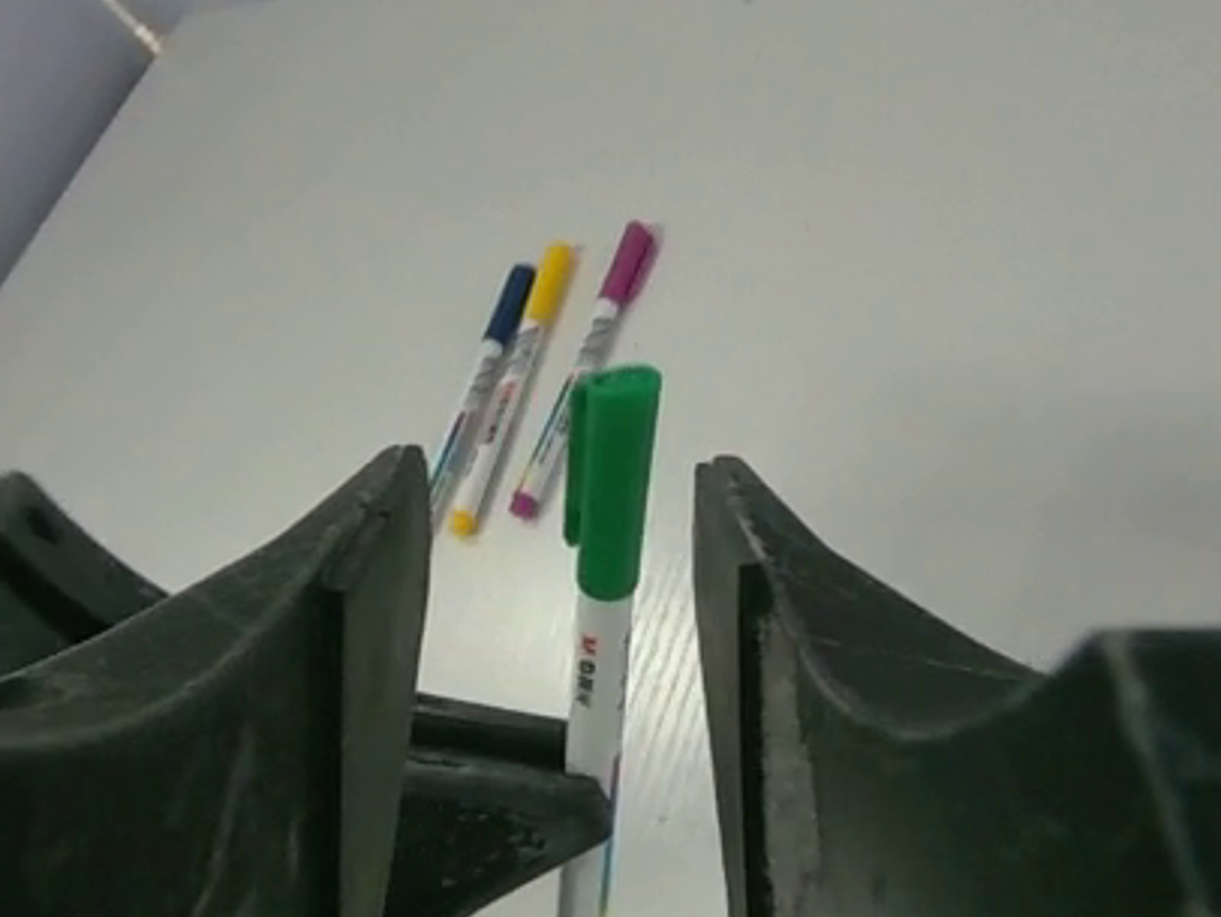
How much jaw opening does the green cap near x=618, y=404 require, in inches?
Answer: About 0.6 in.
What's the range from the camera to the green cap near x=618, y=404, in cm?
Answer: About 19.0 cm.
